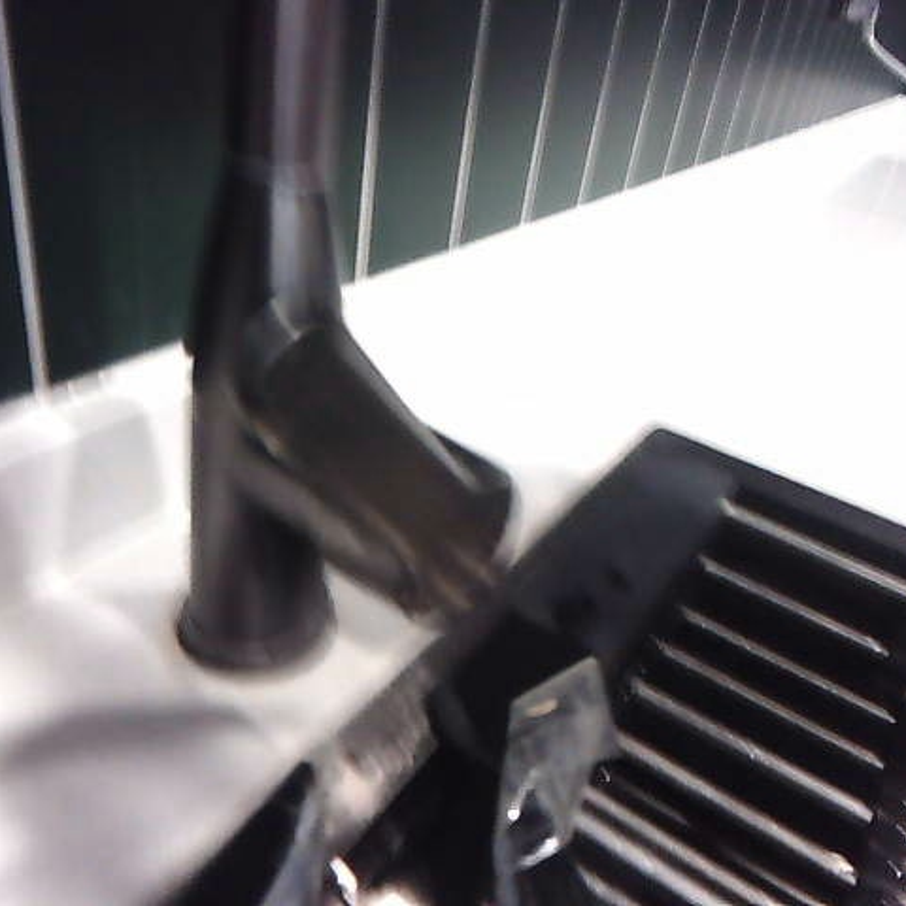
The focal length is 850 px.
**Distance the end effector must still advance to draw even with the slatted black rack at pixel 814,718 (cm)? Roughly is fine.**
Roughly 21 centimeters

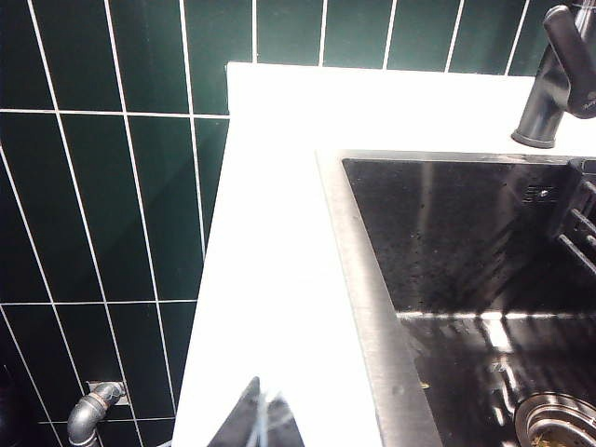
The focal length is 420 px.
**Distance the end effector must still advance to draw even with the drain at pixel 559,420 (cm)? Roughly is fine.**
Roughly 21 centimeters

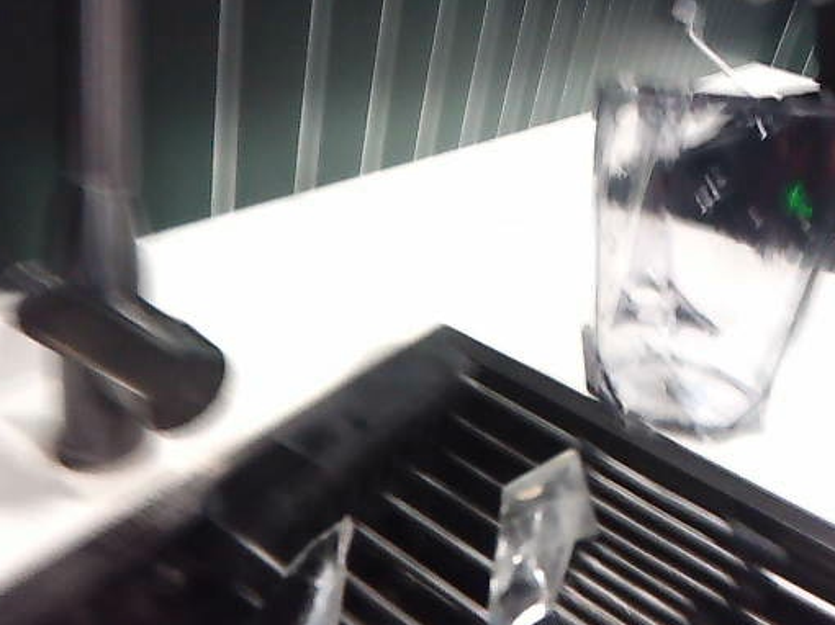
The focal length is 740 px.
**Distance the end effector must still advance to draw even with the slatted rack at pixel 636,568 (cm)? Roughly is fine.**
Roughly 25 centimeters

